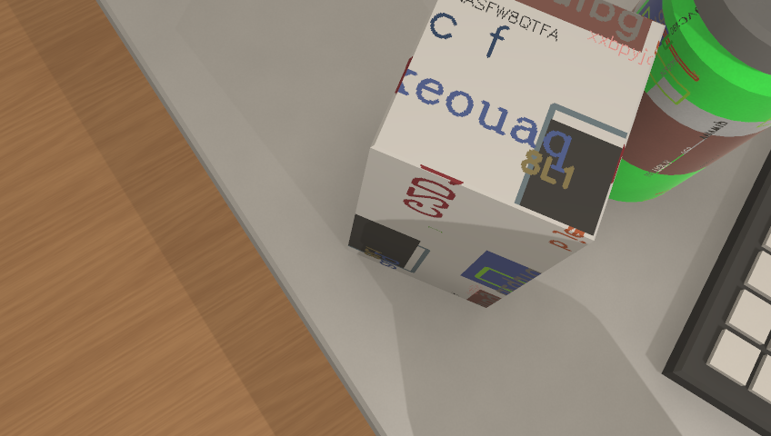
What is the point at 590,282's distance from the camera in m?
0.317

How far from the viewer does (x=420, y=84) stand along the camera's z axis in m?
0.198

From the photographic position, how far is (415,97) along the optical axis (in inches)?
7.74

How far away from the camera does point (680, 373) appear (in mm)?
298

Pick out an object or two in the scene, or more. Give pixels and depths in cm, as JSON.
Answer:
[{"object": "box", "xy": [502, 141], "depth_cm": 19.6}]

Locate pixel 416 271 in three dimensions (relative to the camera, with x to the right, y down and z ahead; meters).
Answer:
(0.012, 0.021, 0.297)

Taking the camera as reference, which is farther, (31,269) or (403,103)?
(31,269)

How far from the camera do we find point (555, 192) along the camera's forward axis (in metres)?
0.194

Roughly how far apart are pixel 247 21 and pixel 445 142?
0.564ft

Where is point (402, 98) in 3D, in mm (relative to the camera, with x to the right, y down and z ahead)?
(4, -31, 196)

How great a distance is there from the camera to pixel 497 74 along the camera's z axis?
20.1 centimetres

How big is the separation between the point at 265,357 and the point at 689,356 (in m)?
0.829

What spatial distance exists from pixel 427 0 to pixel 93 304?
0.862 m

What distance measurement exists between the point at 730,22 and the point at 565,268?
0.137 meters

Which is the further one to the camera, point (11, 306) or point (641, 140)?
point (11, 306)

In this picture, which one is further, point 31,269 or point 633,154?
point 31,269

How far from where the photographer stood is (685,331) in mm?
309

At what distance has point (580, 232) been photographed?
192 millimetres
